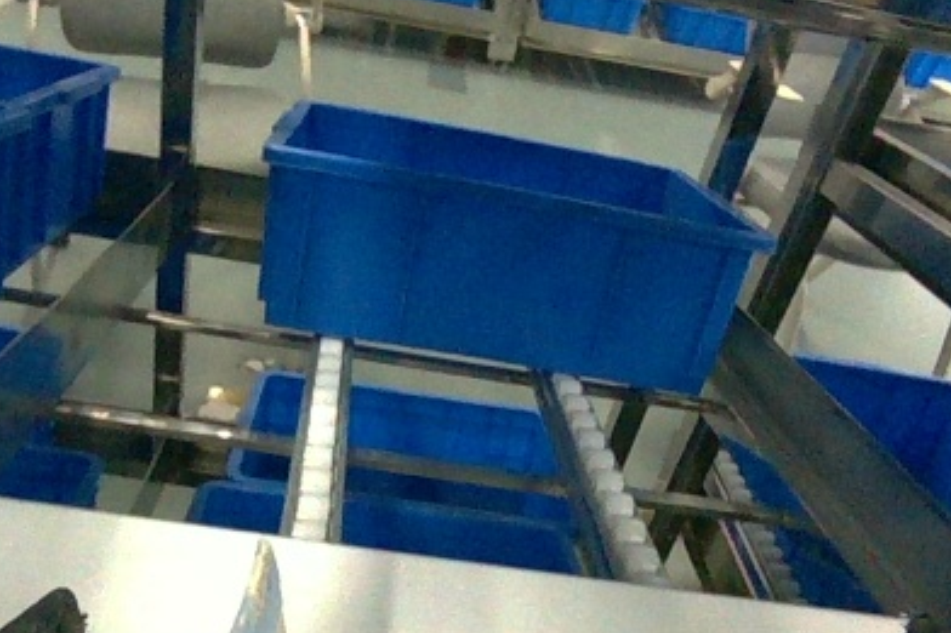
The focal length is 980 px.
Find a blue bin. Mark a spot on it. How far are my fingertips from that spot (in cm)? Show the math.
Where the fingertips would meet: at (493, 626), depth ≈ 10.1 cm
Blue bin: at (413, 234), depth ≈ 88.0 cm
Forward = object depth − fingertip depth = 88.0 − 10.1 = 77.9 cm
Right of the fingertips ≈ -0.3 cm
Down from the fingertips ≈ -17.9 cm
Total distance = √(forward² + right² + down²) = √(77.9² + (-0.3)² + (-17.9)²) = 79.9 cm
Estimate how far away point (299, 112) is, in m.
1.040
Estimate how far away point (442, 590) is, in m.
0.515
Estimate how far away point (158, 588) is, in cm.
48.4
